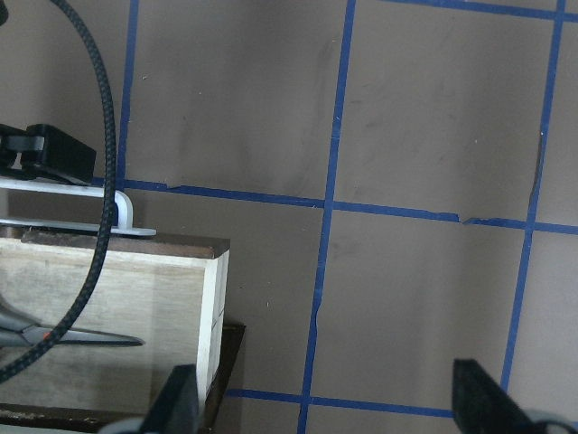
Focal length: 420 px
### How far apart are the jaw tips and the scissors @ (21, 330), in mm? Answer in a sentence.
That's about 334 mm.

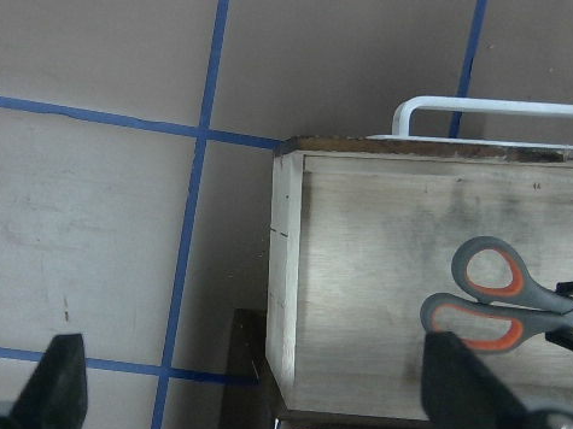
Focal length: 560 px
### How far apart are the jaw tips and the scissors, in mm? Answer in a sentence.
That's about 294 mm.

